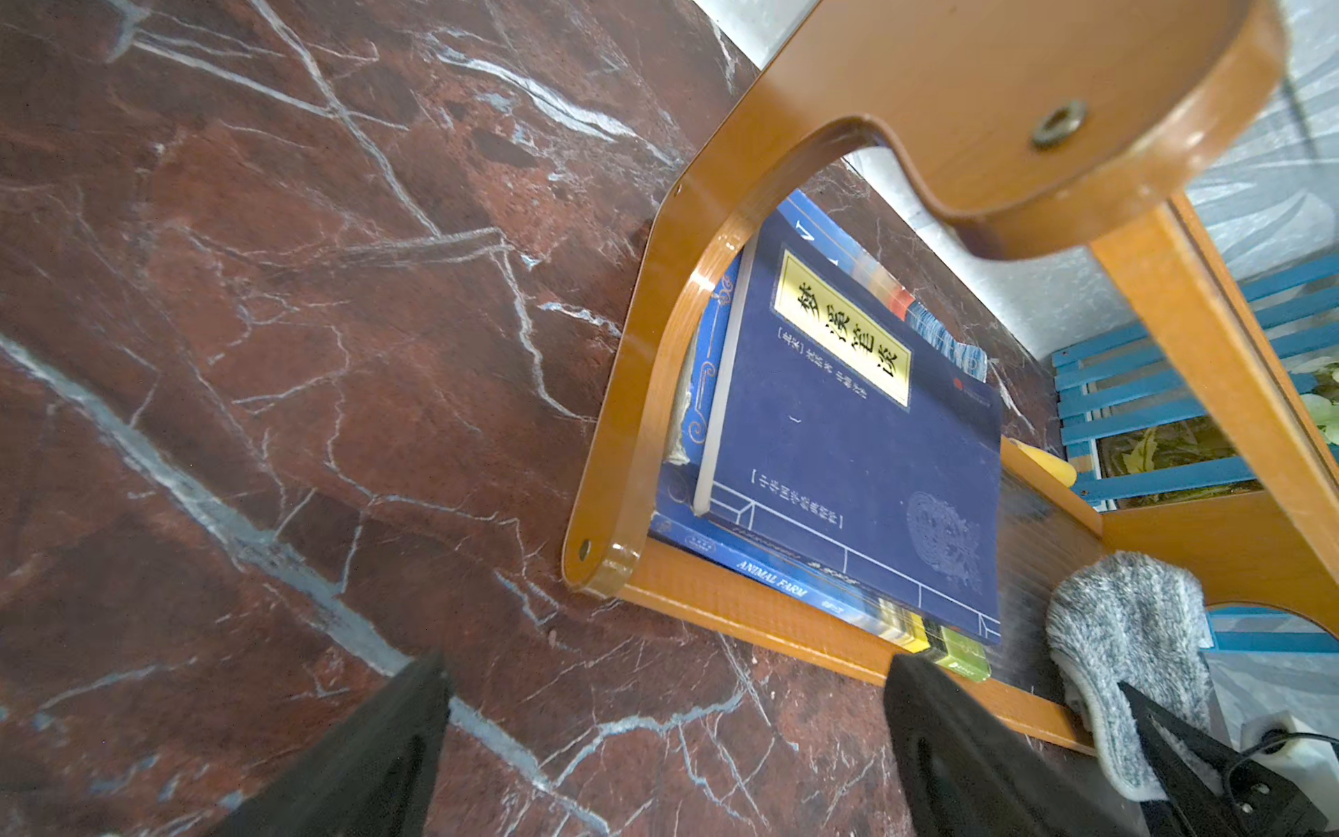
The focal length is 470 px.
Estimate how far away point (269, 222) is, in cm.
14.6
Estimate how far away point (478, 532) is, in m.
0.152
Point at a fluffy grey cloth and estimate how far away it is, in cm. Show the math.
Position in the image: (1127, 620)
Edge pixels: (1065, 689), (1204, 664)
Span in the image = sqrt((1204 - 1065)^2 + (689 - 664)^2) = 141 px
Actual span: about 9.0 cm
Depth = focal length * actual span / span in the image = 470 * 9.0 / 141 = 30.0 cm
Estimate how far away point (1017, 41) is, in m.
0.080
